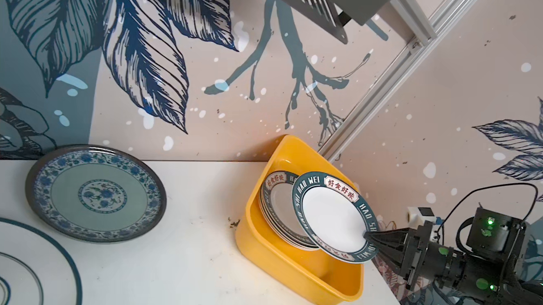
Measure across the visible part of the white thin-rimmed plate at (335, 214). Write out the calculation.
Physical size ≈ 18.9 cm
Edges: (297, 179), (374, 255)
Size in pixels = √((374 − 297)² + (255 − 179)²) = 108 px
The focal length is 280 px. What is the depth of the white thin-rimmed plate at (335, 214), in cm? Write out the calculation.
Distance = focal length × physical size ÷ size in pixels = 280 × 18.9 ÷ 108 = 49.0 cm
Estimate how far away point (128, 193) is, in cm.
39.7
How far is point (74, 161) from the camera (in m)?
0.371
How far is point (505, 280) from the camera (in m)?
0.375
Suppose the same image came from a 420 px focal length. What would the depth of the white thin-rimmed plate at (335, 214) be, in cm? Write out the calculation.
Distance = focal length × physical size ÷ size in pixels = 420 × 18.9 ÷ 108 = 73.5 cm
